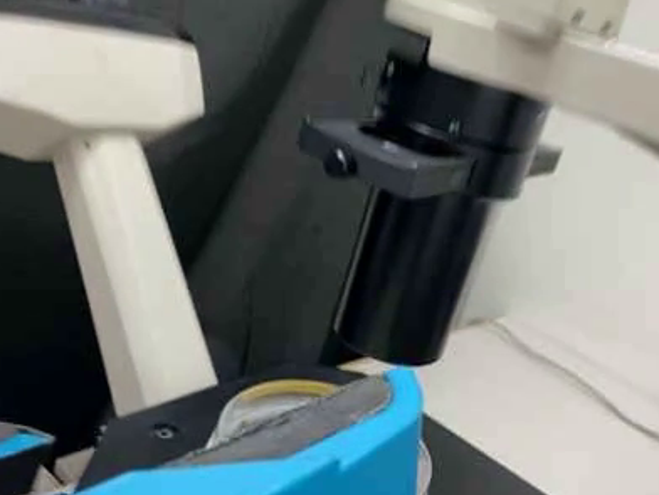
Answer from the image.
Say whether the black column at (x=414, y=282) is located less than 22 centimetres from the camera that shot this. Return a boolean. false
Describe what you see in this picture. A bright blue gripper finger with a grey pad is in front of a piece of off-white and black lab equipment that looks like a microscope, with a clear dish below.
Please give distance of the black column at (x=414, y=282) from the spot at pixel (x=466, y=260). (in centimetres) 2.2
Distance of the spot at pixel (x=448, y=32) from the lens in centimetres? 25.5
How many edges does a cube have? A cube has 12 edges.
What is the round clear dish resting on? The round clear dish is resting on a flat black surface.
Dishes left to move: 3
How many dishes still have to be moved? There are 3 dishes left to move.
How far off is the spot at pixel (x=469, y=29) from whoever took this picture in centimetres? 25.1
